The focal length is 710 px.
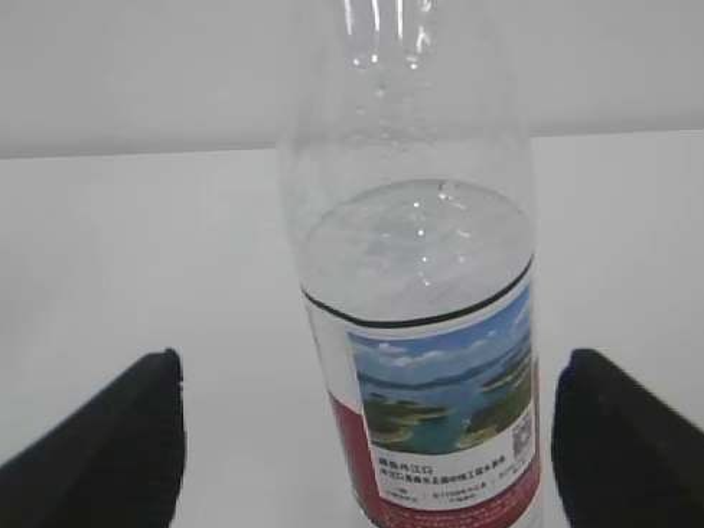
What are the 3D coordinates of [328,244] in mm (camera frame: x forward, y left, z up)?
(166, 6, 5)

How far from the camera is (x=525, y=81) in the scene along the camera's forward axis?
0.468m

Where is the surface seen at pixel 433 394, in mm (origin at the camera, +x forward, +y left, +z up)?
(178, -20, -32)

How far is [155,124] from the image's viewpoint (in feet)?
1.764

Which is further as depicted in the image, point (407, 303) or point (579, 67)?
point (579, 67)

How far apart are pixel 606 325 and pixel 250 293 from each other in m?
0.185

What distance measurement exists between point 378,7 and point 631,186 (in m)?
0.192

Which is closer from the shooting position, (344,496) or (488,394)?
(488,394)

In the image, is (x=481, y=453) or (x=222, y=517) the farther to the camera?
(x=222, y=517)

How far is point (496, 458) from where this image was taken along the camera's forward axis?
19.7 centimetres

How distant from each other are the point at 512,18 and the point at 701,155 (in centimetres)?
14.5

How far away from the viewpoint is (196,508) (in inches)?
11.25

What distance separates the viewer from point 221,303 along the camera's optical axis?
1.270 ft

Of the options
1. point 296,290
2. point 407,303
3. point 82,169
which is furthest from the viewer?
point 82,169

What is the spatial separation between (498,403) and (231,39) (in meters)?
0.371

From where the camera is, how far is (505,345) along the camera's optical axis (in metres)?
0.177

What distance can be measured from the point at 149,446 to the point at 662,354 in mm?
267

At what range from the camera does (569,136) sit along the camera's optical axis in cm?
48.2

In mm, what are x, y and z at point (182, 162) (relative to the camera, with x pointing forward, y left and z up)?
(529, 126, 76)

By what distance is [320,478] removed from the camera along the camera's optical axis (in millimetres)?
288

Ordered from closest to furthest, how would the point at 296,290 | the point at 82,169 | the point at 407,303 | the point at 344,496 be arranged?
the point at 407,303
the point at 344,496
the point at 296,290
the point at 82,169

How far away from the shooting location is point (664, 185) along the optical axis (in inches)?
16.32

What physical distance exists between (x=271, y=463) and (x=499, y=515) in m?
0.115
